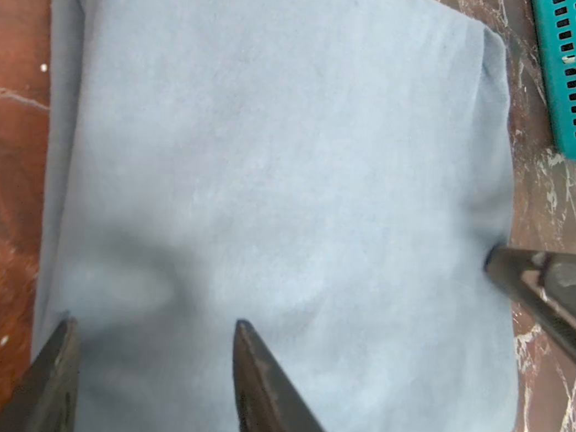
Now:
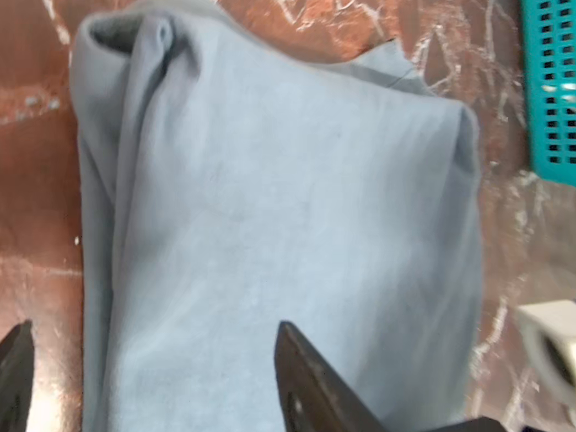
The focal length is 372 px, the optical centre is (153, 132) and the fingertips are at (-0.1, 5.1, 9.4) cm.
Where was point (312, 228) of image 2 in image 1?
[329, 100]
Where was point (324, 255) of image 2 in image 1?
[346, 138]
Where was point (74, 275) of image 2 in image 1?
[37, 108]
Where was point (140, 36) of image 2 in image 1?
out of view
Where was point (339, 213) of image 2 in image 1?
[361, 95]
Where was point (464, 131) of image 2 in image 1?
[490, 52]
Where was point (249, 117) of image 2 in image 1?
out of view
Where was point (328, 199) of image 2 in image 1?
[347, 74]
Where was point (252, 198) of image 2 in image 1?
[256, 40]
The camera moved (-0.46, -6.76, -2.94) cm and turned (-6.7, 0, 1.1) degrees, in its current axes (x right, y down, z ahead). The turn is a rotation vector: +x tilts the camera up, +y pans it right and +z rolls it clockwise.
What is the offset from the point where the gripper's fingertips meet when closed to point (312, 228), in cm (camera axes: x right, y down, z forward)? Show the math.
In image 1: (329, 100)
Lens distortion: small
With the camera's turn undone = (329, 100) rotated by (6.7, 0, -1.1) degrees = (331, 52)
Disparity in y = 52 − 228 = -176 px
Pixels from centre = 52 − 132 = -80 px
Depth = (focal length × move down − pixels from centre × move ahead) ÷ disparity = (372 × (-6.76) − (-80) × (-2.94)) ÷ (-176) = (-2514.72 − 235.2) ÷ (-176) = -2749.92 ÷ (-176) = 15.6 cm
Right of the camera ≈ 6.7 cm
Down from the camera ≈ 3.8 cm
From the fingertips = (right, down, depth) − fingertips = (6.7, 3.8, 15.6) − (-0.1, 5.1, 9.4) = (6.8, -1.3, 6.2) cm
If I closed now, would that point be between the fingertips? no
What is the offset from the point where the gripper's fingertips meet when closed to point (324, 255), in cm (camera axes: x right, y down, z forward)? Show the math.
In image 1: (346, 138)
Lens distortion: small
With the camera's turn undone = (346, 138) rotated by (6.7, 0, -1.1) degrees = (347, 91)
Disparity in y = 91 − 255 = -164 px
Pixels from centre = 91 − 132 = -41 px
Depth = (focal length × move down − pixels from centre × move ahead) ÷ disparity = (372 × (-6.76) − (-41) × (-2.94)) ÷ (-164) = (-2514.72 − 120.54) ÷ (-164) = -2635.26 ÷ (-164) = 16.1 cm
Right of the camera ≈ 7.4 cm
Down from the camera ≈ 5.0 cm
From the fingertips = (right, down, depth) − fingertips = (7.4, 5.0, 16.1) − (-0.1, 5.1, 9.4) = (7.5, -0.1, 6.7) cm
If I closed now, would that point be between the fingertips? no
